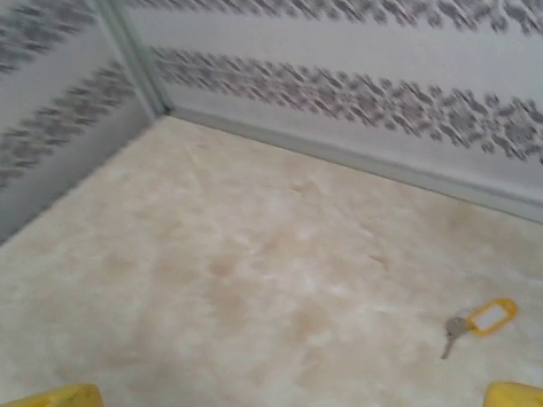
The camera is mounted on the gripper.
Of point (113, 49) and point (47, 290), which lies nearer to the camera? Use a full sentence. Of point (113, 49) and point (47, 290), nearest the camera position is point (47, 290).
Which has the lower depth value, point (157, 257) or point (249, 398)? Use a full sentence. Between point (249, 398) and point (157, 257), the nearer to the camera turns out to be point (249, 398).
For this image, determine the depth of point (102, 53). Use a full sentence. The camera's distance to point (102, 53) comes out to 79.1cm.
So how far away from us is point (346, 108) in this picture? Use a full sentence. From where the picture was taken, point (346, 108) is about 58.7cm away.
